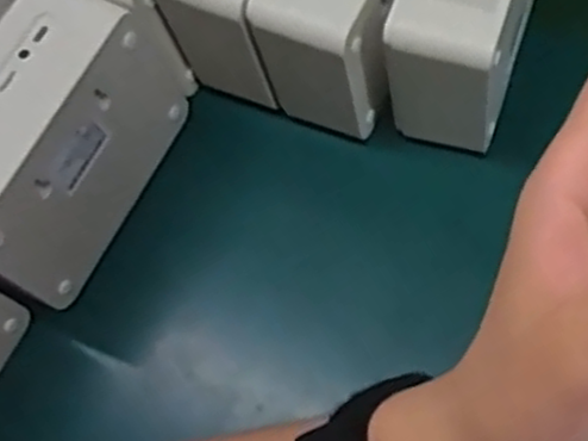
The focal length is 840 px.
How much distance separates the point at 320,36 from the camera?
409mm

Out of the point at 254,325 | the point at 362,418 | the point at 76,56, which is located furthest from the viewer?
the point at 254,325

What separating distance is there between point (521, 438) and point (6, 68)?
319 millimetres

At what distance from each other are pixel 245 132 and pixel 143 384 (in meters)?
0.15

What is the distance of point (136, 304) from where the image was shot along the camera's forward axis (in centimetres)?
49.1

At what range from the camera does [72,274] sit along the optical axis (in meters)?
0.47

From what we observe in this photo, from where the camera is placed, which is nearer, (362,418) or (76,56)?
(362,418)

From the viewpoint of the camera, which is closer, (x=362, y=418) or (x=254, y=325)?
(x=362, y=418)

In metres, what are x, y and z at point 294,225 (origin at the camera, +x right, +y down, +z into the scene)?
(0.001, 0.003, 0.495)

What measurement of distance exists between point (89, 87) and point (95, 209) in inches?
2.78

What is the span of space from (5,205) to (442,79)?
0.23 m

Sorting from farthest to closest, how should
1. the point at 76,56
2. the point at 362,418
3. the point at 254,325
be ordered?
the point at 254,325
the point at 76,56
the point at 362,418

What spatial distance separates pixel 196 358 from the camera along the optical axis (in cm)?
48.7

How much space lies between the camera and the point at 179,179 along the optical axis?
1.650ft

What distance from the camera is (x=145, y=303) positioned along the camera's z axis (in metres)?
0.49

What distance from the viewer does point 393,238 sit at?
48.6 cm

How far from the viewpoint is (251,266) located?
49.4 cm

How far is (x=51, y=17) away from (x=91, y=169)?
0.07 m

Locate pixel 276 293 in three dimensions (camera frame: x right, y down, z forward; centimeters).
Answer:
(-0.9, 4.2, 49.2)

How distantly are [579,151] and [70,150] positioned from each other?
29.4 cm

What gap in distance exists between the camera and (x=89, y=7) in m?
0.43

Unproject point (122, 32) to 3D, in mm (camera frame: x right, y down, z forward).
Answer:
(-81, -90, 431)
